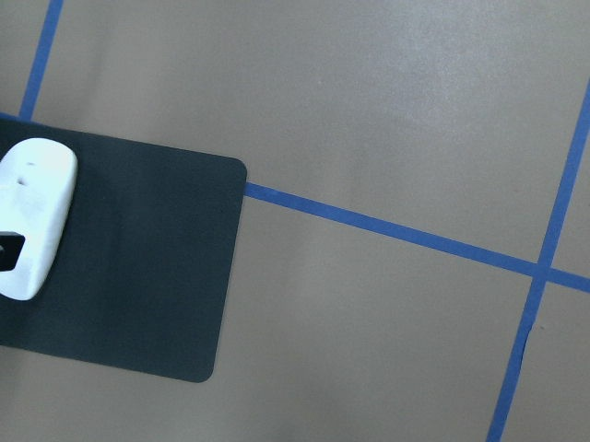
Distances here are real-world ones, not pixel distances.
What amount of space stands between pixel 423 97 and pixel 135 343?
0.278 metres

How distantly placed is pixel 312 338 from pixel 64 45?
0.284 metres

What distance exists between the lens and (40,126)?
1.025 feet

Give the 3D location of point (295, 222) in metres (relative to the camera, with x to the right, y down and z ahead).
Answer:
(0.000, 0.002, 0.311)

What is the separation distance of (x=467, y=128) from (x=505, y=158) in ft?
0.116

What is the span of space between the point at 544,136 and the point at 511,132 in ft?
0.081

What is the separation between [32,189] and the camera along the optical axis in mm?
294

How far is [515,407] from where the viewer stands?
31.0 cm

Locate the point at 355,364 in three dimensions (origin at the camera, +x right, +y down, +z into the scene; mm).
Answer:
(44, 106, 310)

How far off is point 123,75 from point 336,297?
22.6 cm

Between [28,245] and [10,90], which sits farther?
[10,90]

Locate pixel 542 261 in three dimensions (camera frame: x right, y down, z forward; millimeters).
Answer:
(181, 31, 310)

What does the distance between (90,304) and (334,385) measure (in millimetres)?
188

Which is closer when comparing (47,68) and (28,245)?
(28,245)

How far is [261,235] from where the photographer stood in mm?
311

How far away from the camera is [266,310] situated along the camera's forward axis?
31.1 centimetres

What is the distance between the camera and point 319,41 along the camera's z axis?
312 millimetres

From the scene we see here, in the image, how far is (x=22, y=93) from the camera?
313mm

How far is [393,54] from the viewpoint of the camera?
312mm

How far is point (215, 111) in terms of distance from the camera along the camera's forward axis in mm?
312
